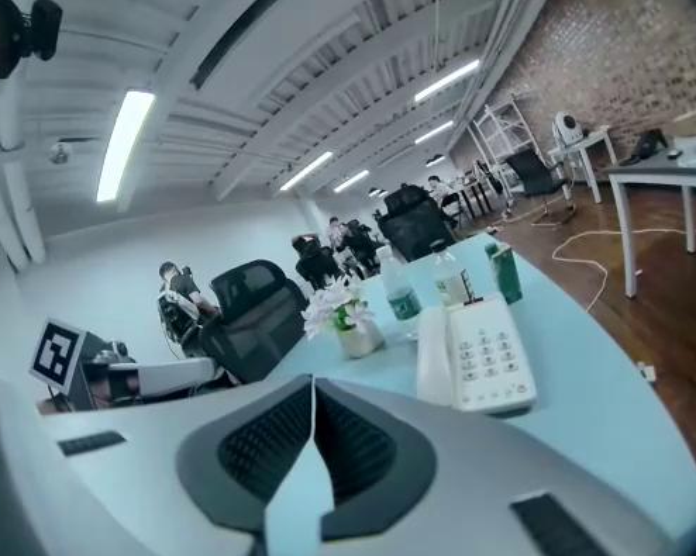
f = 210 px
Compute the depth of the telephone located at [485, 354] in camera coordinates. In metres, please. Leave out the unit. 0.29
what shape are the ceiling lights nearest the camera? long and rectangular
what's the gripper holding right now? nothing that i can see
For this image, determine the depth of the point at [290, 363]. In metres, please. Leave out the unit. 0.66
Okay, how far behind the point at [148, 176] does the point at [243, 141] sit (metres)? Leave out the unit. 0.59
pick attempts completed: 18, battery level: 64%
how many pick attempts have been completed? 18 pick attempts have been completed.
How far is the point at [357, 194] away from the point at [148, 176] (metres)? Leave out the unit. 4.08
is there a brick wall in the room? yes, there is
